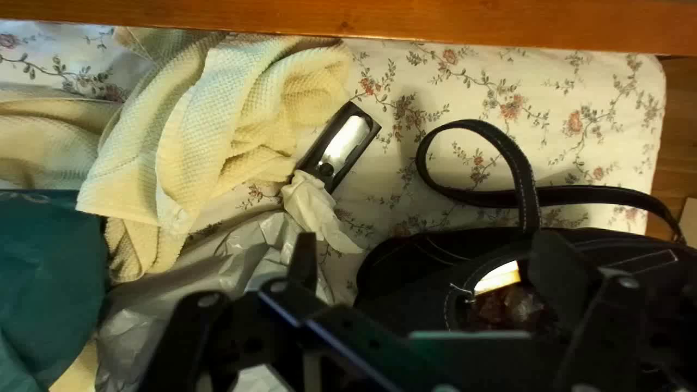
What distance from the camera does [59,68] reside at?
1.583 feet

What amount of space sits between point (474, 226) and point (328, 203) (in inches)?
11.28

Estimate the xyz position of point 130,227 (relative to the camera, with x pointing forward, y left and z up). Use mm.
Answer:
(438, 243, -32)

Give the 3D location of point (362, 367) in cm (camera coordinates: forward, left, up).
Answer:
(7.8, -0.2, -3.3)

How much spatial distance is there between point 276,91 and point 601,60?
0.574 metres

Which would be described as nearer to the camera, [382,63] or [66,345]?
[66,345]

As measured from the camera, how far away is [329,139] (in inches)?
22.10

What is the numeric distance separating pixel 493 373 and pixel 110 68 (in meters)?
0.558

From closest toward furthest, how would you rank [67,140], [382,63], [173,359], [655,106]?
[173,359] < [67,140] < [382,63] < [655,106]

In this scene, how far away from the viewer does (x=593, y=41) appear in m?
0.507

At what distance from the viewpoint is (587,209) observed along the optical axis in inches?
29.05

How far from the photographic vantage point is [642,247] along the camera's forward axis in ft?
1.765

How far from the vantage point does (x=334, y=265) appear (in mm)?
632

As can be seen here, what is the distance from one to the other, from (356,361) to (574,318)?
88 mm

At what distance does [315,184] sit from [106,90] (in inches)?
11.12

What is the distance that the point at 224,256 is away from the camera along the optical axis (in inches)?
21.14

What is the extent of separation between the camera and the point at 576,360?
7.7 centimetres

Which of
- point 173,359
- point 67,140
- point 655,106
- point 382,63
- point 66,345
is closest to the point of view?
point 173,359

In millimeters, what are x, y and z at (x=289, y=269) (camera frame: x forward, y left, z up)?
(130, 20, -23)

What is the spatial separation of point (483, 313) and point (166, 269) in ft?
1.518

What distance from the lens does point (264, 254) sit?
0.539 metres

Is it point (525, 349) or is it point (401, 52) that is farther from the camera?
point (401, 52)

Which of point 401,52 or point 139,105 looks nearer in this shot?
point 139,105
